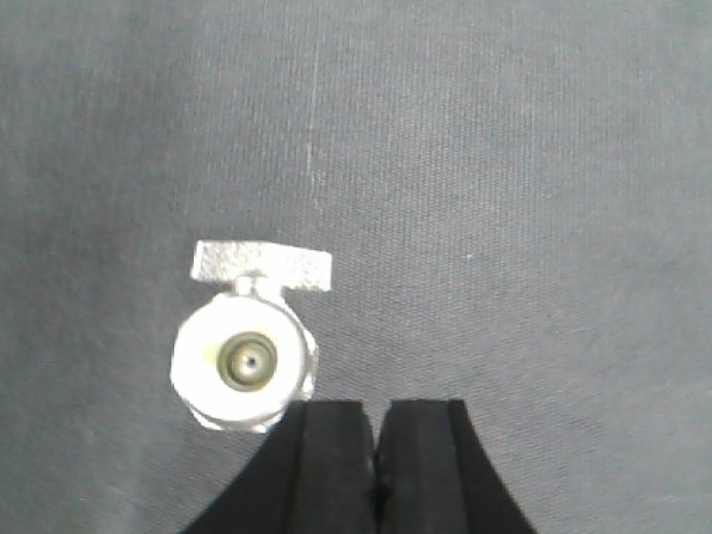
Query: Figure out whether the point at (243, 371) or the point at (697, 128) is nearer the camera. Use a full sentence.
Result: In the comparison between the point at (697, 128) and the point at (243, 371), the closer to the camera is the point at (243, 371).
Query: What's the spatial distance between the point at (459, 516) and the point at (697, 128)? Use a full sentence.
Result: Going straight from the point at (459, 516) to the point at (697, 128) covers 274 mm.
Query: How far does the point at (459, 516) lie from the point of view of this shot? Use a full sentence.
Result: The camera is separated from the point at (459, 516) by 80 mm.
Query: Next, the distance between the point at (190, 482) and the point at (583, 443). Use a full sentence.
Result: From the point at (190, 482) to the point at (583, 443) it is 154 mm.
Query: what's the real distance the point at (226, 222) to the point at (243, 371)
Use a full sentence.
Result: Between the point at (226, 222) and the point at (243, 371), the distance is 98 mm.
